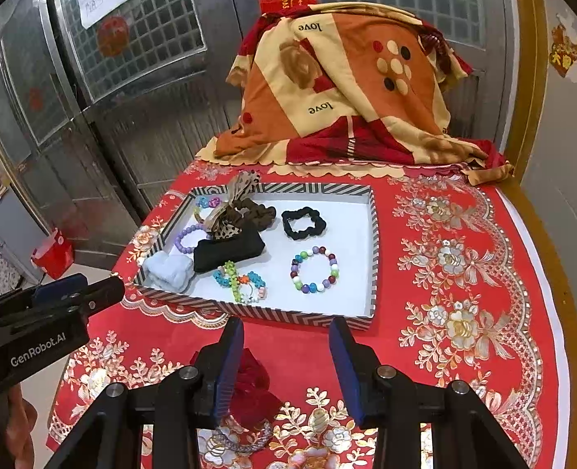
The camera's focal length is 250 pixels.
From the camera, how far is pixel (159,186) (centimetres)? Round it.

111 cm

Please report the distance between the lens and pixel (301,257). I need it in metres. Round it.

0.34 m

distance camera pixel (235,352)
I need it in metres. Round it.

0.10 m

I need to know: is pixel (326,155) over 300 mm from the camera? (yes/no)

Yes

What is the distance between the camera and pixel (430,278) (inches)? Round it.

12 in

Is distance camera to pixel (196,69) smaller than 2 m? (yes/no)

Yes

